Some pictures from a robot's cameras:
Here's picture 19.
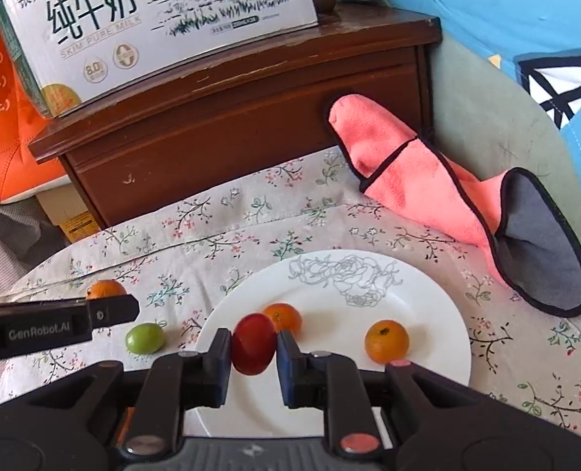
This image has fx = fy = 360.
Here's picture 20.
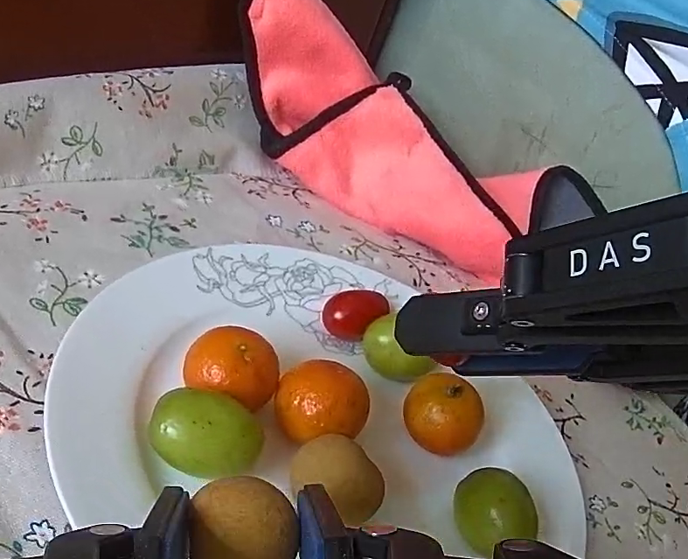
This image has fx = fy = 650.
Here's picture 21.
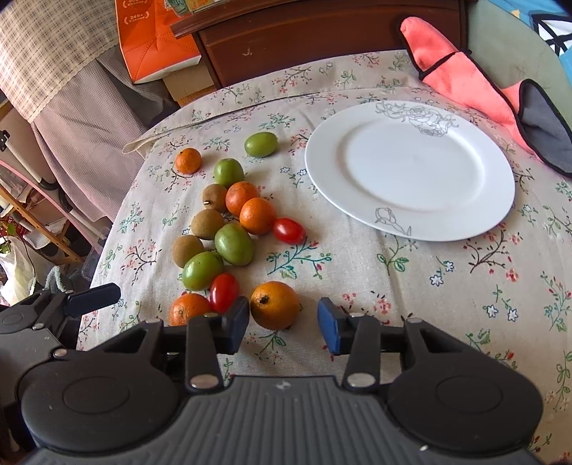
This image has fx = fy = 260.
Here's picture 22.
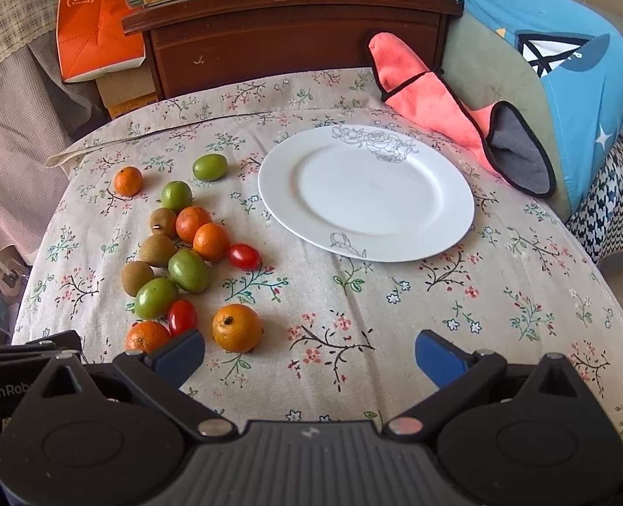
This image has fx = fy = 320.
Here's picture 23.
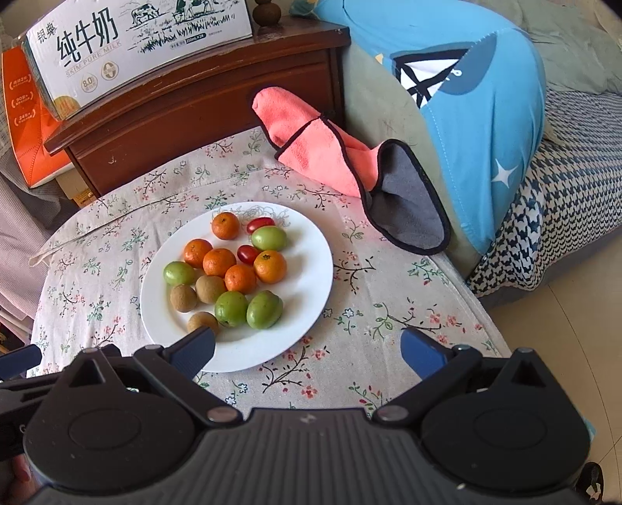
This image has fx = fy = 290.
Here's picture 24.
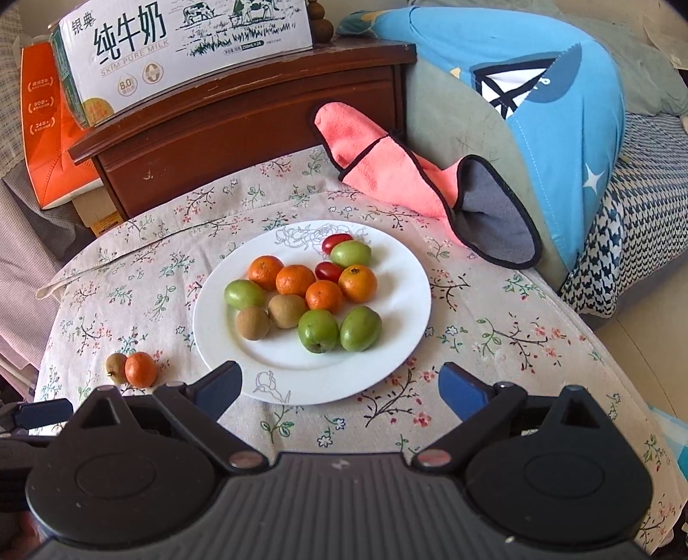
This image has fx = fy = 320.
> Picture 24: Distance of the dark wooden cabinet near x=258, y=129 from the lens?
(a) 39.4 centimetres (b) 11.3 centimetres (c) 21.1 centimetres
a
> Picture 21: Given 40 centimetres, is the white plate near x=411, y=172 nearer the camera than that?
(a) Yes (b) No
a
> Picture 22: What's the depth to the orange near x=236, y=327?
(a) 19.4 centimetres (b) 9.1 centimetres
a
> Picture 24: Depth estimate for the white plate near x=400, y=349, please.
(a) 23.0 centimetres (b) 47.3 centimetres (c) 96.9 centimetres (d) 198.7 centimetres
a
